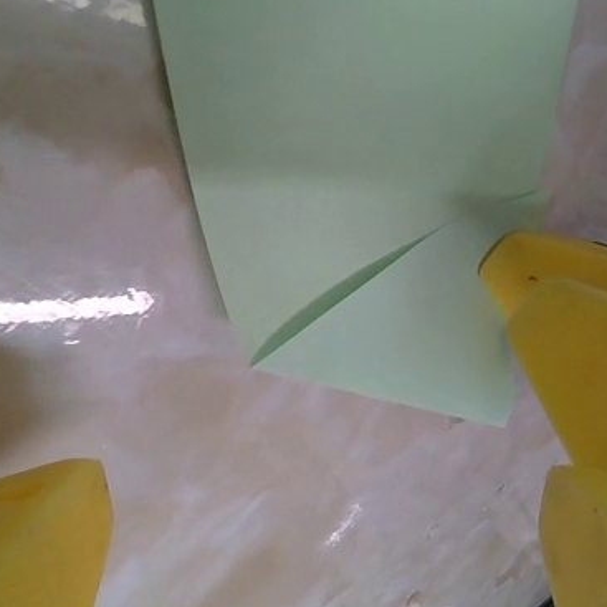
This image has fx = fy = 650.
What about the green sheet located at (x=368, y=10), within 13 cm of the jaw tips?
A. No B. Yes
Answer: B. Yes
